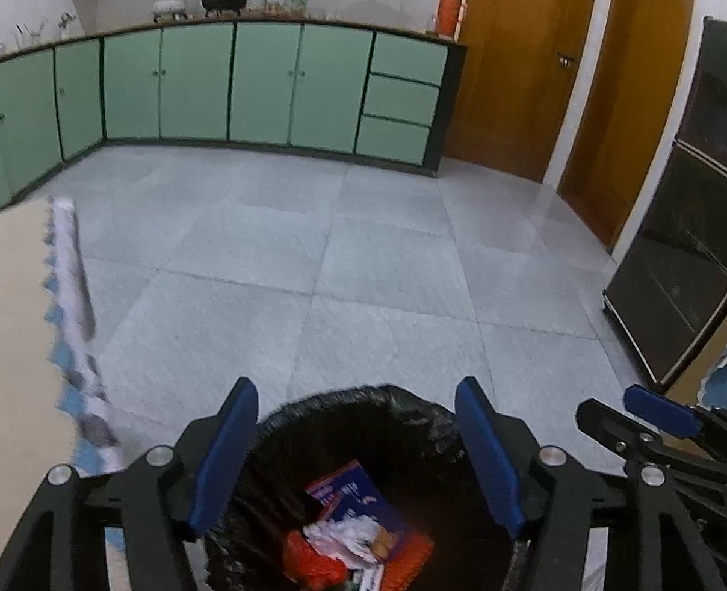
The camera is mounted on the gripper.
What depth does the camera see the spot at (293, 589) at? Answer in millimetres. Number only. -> 347
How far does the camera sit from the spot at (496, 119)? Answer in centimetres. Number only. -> 227.7
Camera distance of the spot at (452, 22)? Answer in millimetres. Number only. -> 1586
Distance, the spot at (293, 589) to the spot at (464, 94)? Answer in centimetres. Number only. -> 264.1
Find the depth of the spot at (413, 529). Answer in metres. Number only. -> 0.456
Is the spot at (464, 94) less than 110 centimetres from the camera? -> no
